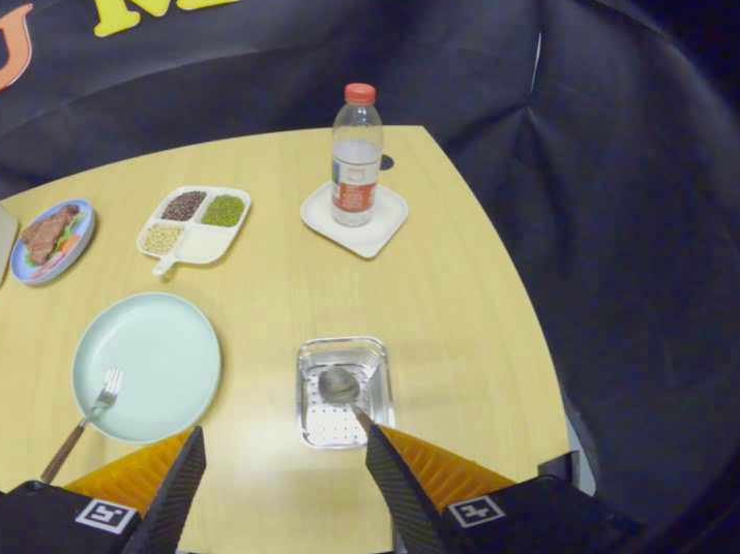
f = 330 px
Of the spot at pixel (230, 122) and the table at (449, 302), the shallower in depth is the table at (449, 302).
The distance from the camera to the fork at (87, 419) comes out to 23.5 centimetres.
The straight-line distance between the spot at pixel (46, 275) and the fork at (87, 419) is 30.4 centimetres.
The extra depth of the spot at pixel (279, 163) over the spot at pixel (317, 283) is 15.5 centimetres.
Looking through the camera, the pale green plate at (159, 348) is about 33.5 centimetres away.
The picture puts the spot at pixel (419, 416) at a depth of 33.4 centimetres.
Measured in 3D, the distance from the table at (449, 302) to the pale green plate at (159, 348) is 37.2 centimetres.
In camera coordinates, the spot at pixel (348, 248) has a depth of 46.5 centimetres.
